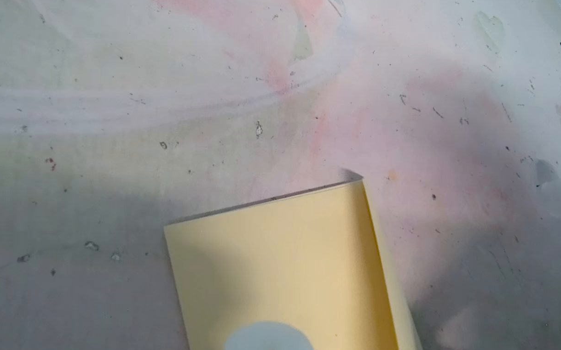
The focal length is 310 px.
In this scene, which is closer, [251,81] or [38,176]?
[38,176]

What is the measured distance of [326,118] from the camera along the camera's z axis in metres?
0.181

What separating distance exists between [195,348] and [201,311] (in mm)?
13

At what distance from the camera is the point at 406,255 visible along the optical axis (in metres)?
0.174

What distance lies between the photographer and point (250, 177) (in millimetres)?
150

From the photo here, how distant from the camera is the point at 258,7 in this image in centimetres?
18.6

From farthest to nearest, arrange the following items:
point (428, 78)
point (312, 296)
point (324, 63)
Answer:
point (428, 78)
point (324, 63)
point (312, 296)

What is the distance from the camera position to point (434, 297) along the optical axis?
0.174m

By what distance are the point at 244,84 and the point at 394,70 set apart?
112mm

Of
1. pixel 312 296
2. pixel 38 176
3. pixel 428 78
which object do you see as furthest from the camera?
pixel 428 78

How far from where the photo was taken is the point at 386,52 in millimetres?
221

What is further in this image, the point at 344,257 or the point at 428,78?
the point at 428,78

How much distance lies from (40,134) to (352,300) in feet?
0.501

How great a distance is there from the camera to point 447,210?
199 millimetres

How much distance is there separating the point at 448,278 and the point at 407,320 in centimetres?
4.1

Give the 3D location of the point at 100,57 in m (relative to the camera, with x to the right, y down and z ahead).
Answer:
(-0.081, -0.049, 0.138)

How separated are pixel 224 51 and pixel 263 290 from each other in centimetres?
11.6

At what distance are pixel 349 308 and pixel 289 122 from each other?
9.4cm

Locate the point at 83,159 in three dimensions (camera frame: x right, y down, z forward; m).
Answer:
(-0.080, -0.006, 0.122)

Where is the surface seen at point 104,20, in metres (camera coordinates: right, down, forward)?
(-0.082, -0.067, 0.145)

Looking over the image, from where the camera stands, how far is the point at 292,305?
0.138 m

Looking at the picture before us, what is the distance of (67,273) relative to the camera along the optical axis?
0.355ft

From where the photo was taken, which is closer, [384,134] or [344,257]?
[344,257]
